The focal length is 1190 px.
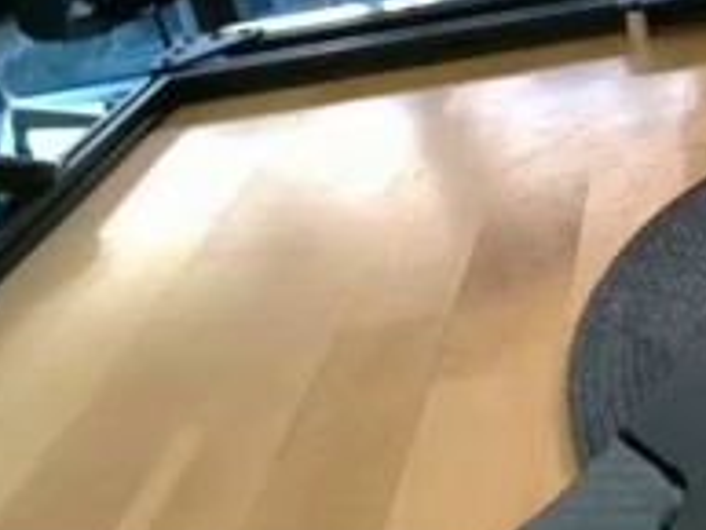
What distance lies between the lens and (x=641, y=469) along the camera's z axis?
2.76 inches

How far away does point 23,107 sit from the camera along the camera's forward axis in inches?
136.69

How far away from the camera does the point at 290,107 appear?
81.3 cm

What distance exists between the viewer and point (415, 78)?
800 millimetres

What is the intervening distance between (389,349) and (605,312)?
8.8 centimetres

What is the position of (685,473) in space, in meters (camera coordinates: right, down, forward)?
(0.019, 0.012, 0.069)

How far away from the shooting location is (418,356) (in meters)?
0.478

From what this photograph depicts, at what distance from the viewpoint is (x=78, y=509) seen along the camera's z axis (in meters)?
0.458

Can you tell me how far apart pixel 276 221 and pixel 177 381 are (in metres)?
0.146

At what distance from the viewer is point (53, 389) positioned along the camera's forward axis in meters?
0.547

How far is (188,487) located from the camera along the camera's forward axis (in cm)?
44.7

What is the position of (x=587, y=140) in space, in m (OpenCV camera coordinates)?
(0.122, -0.065, 0.620)

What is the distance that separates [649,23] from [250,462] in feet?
1.373

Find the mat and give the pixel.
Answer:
(696,301)
